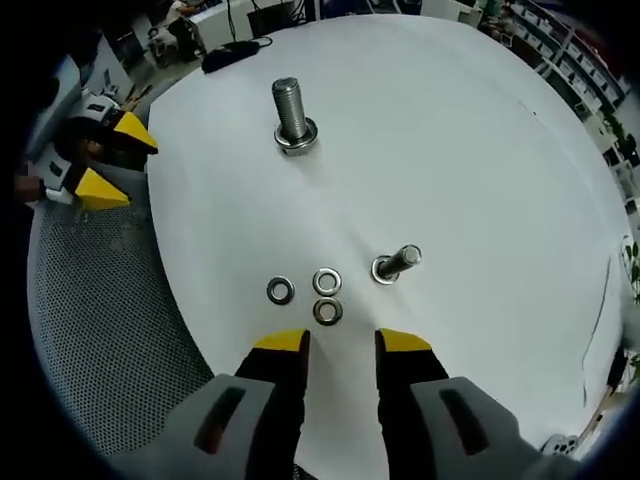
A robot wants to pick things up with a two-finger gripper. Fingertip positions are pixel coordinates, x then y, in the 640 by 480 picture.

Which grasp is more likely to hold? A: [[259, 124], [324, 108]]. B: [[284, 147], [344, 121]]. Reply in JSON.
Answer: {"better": "A", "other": "misses"}

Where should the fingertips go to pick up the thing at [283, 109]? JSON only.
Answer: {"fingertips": [[255, 124], [329, 106]]}

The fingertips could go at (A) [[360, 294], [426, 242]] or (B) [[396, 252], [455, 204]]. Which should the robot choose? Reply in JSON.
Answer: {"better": "A", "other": "finger_hits_object"}

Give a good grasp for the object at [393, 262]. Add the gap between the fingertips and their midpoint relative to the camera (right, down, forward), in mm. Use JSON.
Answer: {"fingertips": [[381, 297], [409, 238]], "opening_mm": 37, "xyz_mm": [35, 15, 111]}

